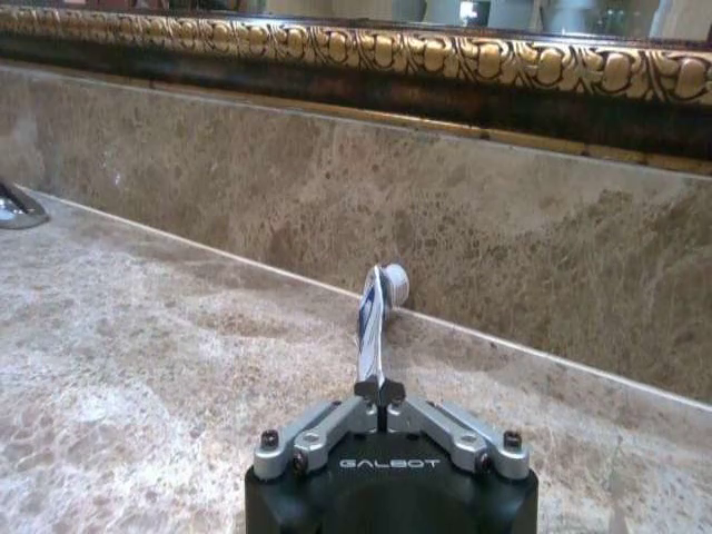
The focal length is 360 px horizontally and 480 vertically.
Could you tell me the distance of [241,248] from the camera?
15.44 inches

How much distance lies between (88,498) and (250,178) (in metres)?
0.246

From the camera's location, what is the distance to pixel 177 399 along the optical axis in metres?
0.232

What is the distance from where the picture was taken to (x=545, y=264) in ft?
0.932

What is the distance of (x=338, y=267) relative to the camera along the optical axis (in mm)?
353

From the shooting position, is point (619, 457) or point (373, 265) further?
point (373, 265)

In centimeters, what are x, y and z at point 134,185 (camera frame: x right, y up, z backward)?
(-26.9, 7.9, -43.2)

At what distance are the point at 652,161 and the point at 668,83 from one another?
4.0cm

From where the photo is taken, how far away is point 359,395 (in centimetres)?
19.0

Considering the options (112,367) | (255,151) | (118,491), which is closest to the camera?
(118,491)

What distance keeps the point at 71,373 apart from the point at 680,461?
1.299 feet

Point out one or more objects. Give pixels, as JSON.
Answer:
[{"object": "tube", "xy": [372, 324]}]

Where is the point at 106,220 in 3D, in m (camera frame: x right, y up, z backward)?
(-0.313, 0.049, -0.448)

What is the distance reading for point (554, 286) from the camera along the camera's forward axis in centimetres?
28.6

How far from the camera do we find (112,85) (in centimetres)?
41.0

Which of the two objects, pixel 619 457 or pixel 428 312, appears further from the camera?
pixel 428 312

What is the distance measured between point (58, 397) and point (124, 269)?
0.153 metres

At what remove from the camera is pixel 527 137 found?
0.882 ft
